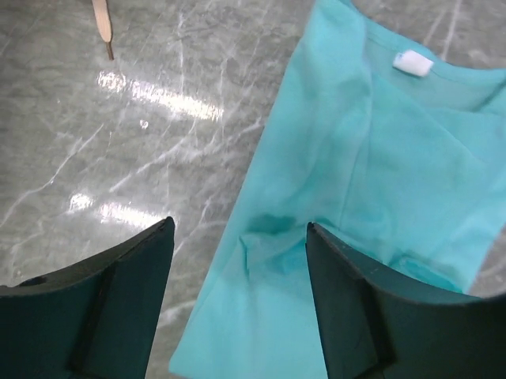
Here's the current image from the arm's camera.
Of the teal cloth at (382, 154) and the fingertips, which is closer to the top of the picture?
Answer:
the teal cloth at (382, 154)
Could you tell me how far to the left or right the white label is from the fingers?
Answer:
right by 13.5 cm
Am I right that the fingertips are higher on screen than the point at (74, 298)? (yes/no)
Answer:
yes
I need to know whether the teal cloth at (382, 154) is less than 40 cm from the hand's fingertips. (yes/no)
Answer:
yes
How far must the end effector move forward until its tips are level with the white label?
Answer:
16.5 cm
